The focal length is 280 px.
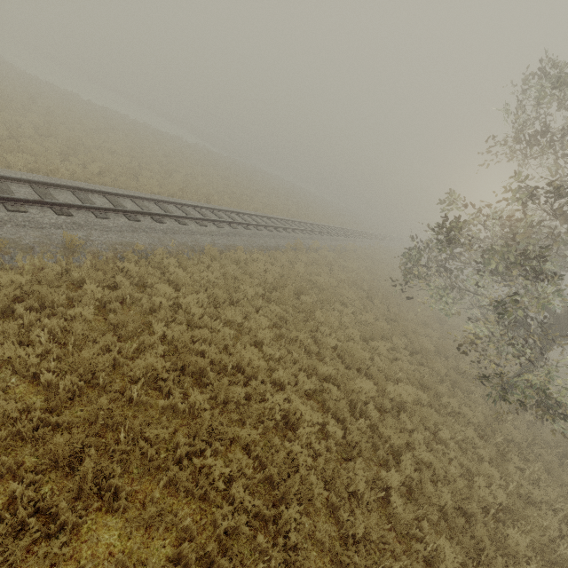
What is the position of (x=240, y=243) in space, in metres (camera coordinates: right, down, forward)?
(-2.12, -1.99, 13.99)

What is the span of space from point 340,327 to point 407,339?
4285mm

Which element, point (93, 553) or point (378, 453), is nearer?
point (93, 553)

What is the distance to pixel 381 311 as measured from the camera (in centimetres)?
1495

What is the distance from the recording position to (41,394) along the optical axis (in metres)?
4.81

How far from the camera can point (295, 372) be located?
7.76 m

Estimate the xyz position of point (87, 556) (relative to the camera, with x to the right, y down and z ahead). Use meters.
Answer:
(-2.43, 3.36, 3.51)

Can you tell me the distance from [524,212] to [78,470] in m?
11.1

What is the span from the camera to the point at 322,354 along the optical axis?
9.45 m

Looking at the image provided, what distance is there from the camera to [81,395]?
5062 mm

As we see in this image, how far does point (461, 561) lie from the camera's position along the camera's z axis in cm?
527

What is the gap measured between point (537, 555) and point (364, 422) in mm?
4225

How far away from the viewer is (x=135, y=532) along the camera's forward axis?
388cm

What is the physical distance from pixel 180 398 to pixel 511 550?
7.37m

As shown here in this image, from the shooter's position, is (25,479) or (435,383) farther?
(435,383)

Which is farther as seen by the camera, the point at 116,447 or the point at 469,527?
the point at 469,527

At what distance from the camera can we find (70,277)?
7.19 metres

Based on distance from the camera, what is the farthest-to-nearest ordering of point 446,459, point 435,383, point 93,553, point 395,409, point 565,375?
1. point 565,375
2. point 435,383
3. point 395,409
4. point 446,459
5. point 93,553

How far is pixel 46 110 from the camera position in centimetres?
1956

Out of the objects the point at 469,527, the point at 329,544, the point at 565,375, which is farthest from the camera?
the point at 565,375
